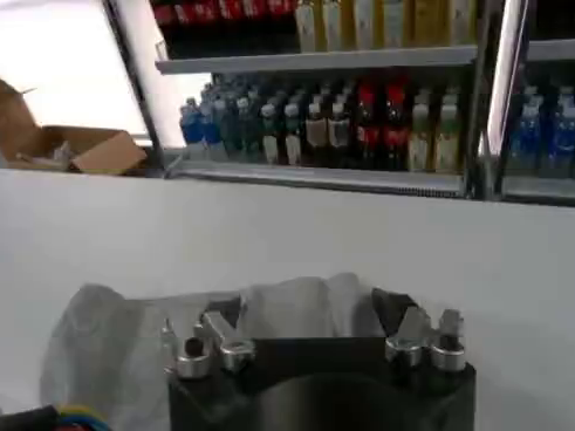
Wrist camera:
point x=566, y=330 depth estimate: 0.188 m
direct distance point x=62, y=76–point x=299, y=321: 2.535 m
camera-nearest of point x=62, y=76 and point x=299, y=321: point x=299, y=321
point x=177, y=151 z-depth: 2.183 m
